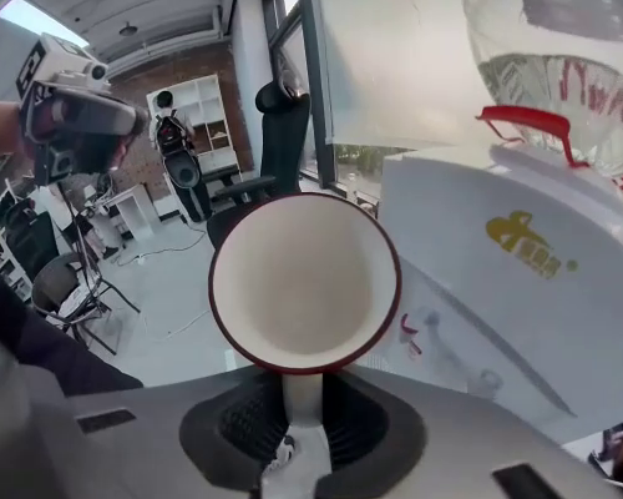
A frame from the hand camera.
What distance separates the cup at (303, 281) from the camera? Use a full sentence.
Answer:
The depth of the cup at (303, 281) is 9.6 cm.
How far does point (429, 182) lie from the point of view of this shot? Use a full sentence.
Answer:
Point (429, 182) appears at a camera distance of 13.9 cm.
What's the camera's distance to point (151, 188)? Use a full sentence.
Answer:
In camera coordinates, point (151, 188) has a depth of 241.4 cm.
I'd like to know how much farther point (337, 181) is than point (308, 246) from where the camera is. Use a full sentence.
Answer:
Relative to the camera, point (337, 181) is deeper than point (308, 246) by 143.7 cm.
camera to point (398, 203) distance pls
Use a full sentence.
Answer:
The z-distance from the camera to point (398, 203) is 18.3 cm.
